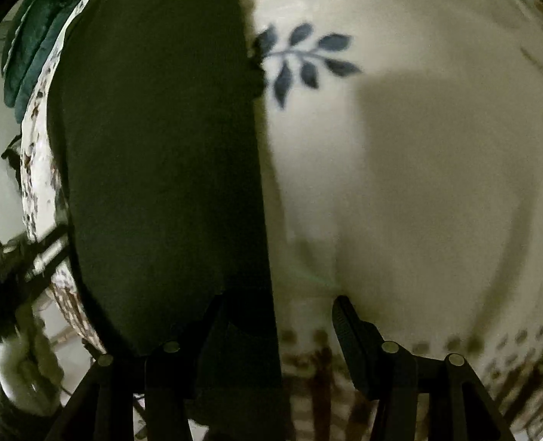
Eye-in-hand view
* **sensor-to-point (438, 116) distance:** 0.067 m
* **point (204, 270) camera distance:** 0.124 m
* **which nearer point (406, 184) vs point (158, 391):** point (158, 391)
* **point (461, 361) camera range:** 0.054 m
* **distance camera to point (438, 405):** 0.046 m
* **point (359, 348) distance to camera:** 0.074 m
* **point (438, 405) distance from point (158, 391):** 0.091 m
